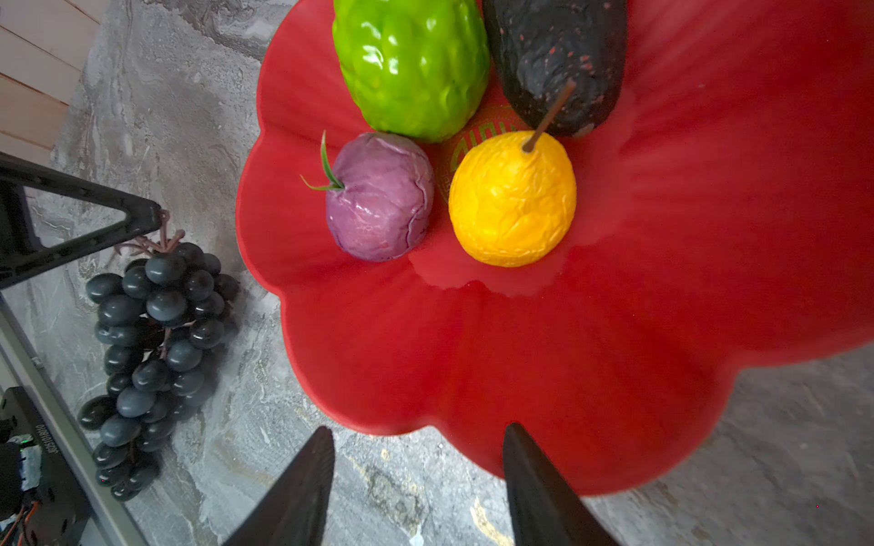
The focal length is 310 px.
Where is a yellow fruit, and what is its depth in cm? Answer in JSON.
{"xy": [514, 190], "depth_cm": 10.0}
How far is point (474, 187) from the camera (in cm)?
11.3
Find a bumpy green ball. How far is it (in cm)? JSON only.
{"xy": [411, 46], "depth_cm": 11.6}
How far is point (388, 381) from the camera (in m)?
0.128
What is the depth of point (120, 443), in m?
0.187
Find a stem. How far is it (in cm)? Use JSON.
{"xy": [571, 84], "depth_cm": 11.0}
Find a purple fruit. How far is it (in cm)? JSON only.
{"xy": [380, 190], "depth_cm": 12.8}
